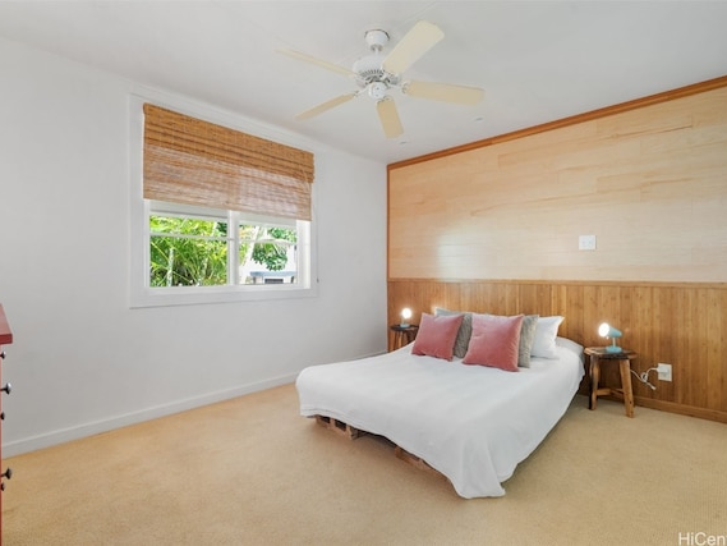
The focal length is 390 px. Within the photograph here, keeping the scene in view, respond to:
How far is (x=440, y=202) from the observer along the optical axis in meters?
4.59

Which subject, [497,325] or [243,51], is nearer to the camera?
[243,51]

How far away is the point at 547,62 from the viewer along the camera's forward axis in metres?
2.62

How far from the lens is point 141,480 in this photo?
87.6 inches

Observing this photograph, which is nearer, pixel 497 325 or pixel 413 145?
pixel 497 325

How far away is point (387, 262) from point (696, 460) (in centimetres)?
357

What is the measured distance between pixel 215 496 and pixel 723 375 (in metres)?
3.60

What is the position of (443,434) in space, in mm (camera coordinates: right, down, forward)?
(419, 834, 2008)

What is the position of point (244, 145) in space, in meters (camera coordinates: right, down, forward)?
(-1.10, -1.19, 3.66)

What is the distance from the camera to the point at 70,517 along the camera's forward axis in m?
1.91

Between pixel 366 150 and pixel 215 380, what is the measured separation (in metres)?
2.94

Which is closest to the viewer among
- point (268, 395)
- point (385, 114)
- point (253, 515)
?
point (253, 515)

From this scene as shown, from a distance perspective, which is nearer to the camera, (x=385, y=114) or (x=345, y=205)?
(x=385, y=114)

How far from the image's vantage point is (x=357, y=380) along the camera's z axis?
274cm

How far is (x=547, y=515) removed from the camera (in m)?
1.82

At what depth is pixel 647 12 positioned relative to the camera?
2.11 metres

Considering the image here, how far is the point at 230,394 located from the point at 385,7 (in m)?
3.24

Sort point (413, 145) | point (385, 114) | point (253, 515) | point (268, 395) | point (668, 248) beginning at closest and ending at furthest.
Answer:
point (253, 515) → point (385, 114) → point (668, 248) → point (268, 395) → point (413, 145)

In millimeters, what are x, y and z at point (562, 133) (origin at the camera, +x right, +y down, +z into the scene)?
(1883, -1312, 3625)

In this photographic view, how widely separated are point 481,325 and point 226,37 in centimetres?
278

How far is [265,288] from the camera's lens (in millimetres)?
3920

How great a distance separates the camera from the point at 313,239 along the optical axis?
14.1 feet

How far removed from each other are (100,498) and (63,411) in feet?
3.20
